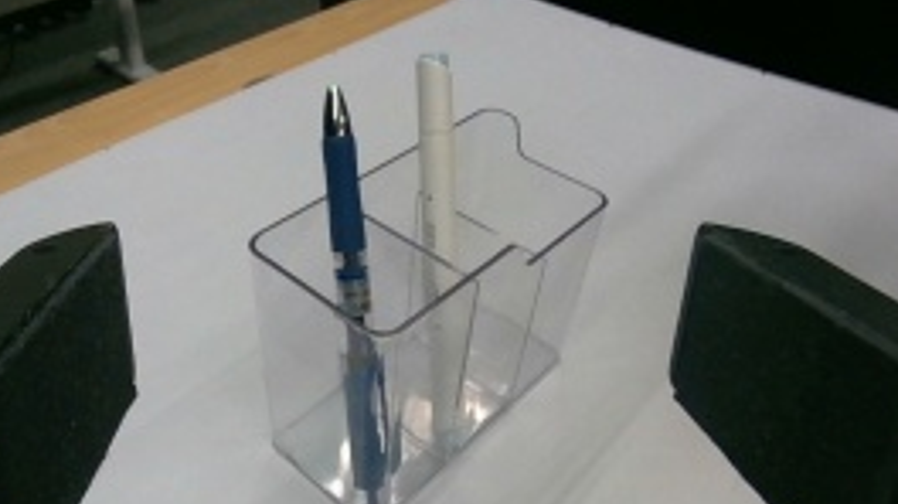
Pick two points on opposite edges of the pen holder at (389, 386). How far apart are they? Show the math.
Real span ≈ 14.7 cm
Edge pixels: (272, 422), (547, 168)
Span in the image = √((547 − 272)² + (422 − 168)²) = 374 px
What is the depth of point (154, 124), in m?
0.528
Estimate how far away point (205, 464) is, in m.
0.295
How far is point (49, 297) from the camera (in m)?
0.083
